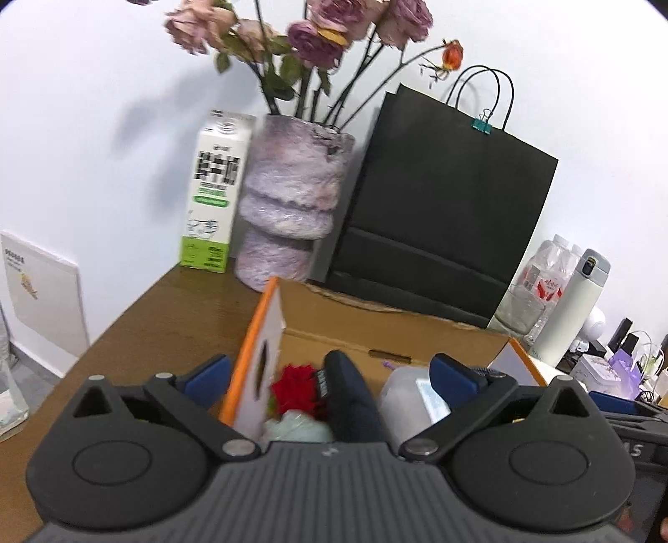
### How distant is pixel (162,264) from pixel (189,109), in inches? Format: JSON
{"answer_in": 11.8}

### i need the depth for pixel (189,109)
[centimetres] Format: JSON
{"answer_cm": 43.3}

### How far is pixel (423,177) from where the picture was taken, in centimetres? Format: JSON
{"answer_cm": 37.1}

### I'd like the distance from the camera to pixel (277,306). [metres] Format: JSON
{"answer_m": 0.330}

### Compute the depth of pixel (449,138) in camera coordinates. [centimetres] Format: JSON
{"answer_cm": 35.2}

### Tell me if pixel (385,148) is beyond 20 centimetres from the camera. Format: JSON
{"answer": true}

